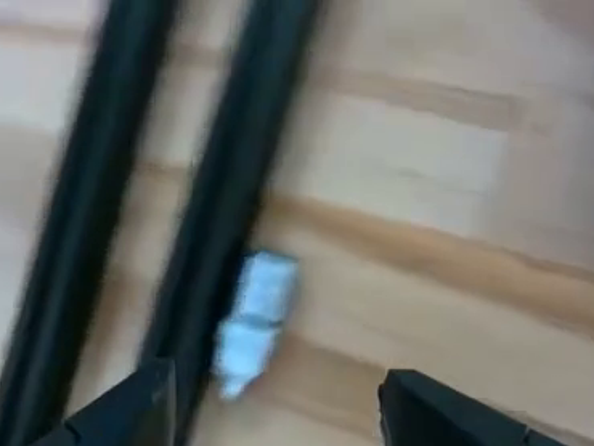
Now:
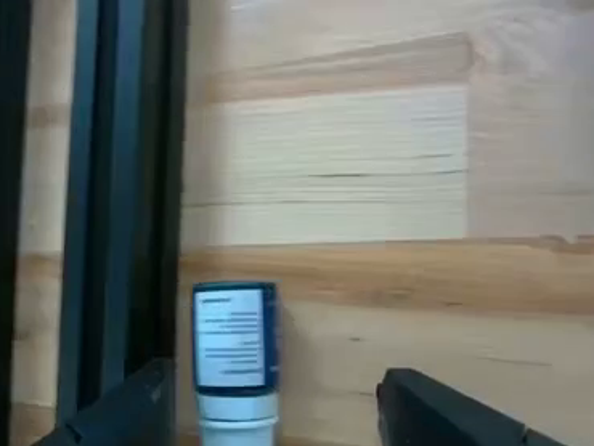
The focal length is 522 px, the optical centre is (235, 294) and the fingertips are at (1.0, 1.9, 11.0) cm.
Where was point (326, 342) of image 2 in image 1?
[350, 284]
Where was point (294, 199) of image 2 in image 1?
[363, 177]
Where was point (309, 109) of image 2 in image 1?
[394, 116]
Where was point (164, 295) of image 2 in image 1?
[252, 220]
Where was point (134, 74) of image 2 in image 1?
[282, 55]
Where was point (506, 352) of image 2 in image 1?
[471, 321]
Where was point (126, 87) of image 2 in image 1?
[273, 64]
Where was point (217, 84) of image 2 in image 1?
[335, 76]
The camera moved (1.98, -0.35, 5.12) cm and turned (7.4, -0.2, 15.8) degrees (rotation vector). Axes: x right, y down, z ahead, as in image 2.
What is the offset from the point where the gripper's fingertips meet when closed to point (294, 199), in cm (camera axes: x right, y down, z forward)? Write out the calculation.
In image 1: (363, 177)
Lens distortion: small
Corrected for the turn = (363, 177) rotated by (-7.4, 0.2, -15.8) degrees = (335, 216)
Parallax in x = 335 - 294 = 41 px
Pixels from centre = 335 - 235 = 100 px
Depth = (focal length * move right - pixels from centre * move ahead) / parallax = (522 * 1.98 - 100 * 5.12) / 41 = (1033.56 - 512) / 41 = 521.56 / 41 = 12.7 cm
Right of the camera = (x - centre x) * depth / focal length = (294 - 235) * 12.7 / 522 = 1.4 cm
Down from the camera = (y - centre y) * depth / focal length = (199 - 294) * 12.7 / 522 = -2.3 cm
Offset = (right, down, depth) - fingertips = (1.4, -2.3, 12.7) - (1.0, 1.9, 11.0) = (0.4, -4.2, 1.7) cm
Between the fingers? no
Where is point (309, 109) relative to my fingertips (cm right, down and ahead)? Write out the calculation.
In image 1: (394, 116)
Lens distortion: small
Corrected for the turn = (394, 116) rotated by (-7.4, 0.2, -15.8) degrees = (346, 153)
Parallax in y = 153 - 109 = 44 px
Pixels from centre = 153 - 294 = -141 px
Depth = (focal length * move down - pixels from centre * move ahead) / parallax = (522 * (-0.35) - (-141) * 5.12) / 44 = (-182.7 - (-721.92)) / 44 = 539.22 / 44 = 12.3 cm
Right of the camera = (x - centre x) * depth / focal length = (309 - 235) * 12.3 / 522 = 1.7 cm
Down from the camera = (y - centre y) * depth / focal length = (109 - 294) * 12.3 / 522 = -4.4 cm
Offset = (right, down, depth) - fingertips = (1.7, -4.4, 12.3) - (1.0, 1.9, 11.0) = (0.7, -6.3, 1.3) cm
Between the fingers? no
